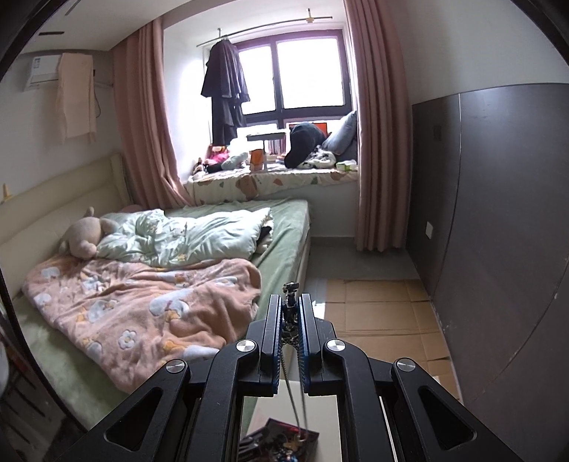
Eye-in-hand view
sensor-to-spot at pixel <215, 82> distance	171 centimeters
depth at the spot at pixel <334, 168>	177 centimeters
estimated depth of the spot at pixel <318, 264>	172 centimeters
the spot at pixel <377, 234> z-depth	167 centimeters
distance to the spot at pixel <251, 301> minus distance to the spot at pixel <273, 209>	-90 centimeters
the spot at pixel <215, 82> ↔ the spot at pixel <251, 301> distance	196 centimeters
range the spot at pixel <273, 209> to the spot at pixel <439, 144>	118 centimeters
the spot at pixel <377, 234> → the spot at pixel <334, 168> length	63 centimeters
